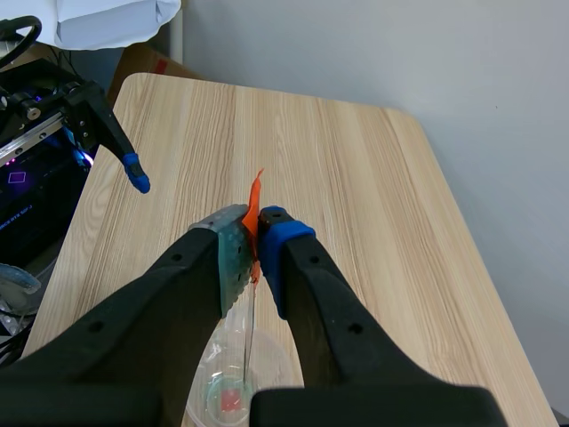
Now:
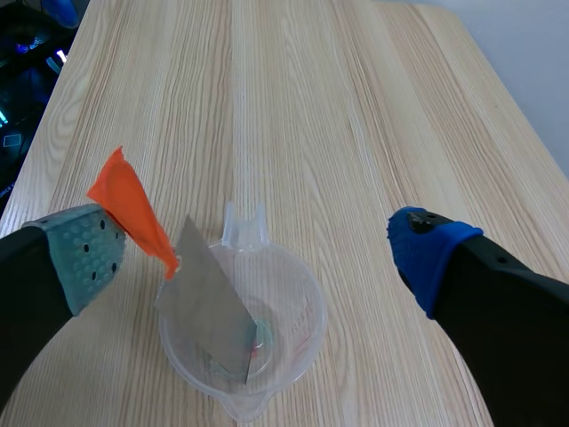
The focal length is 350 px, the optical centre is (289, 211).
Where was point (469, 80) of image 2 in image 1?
[422, 180]
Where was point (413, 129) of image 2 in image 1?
[373, 223]
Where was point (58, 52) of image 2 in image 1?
hidden
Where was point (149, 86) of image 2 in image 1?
[166, 175]
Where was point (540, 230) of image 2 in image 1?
[462, 314]
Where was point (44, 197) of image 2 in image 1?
[81, 269]
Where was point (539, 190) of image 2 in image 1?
[465, 280]
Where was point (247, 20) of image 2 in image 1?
[247, 117]
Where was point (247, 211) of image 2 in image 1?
hidden
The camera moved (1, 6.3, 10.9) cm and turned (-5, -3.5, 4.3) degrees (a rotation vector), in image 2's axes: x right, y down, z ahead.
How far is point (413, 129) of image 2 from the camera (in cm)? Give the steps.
In image 1: (373, 223)
Lens distortion: small
With the camera's turn undone = (373, 223) rotated by (5, 3.5, -4.3) degrees = (396, 185)
Shift in y = 185 − 129 = 56 px
Pixels from centre = 185 − 211 = -26 px
Depth = (focal length × move down − pixels from centre × move ahead) / shift = (350 × 6.3 − (-26) × 10.9) / 56 = (2205 − (-283.4)) / 56 = 2488.4 / 56 = 44.4 cm
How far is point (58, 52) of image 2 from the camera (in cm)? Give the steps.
In image 1: hidden, so can't triangulate
Depth ≈ 86.3 cm
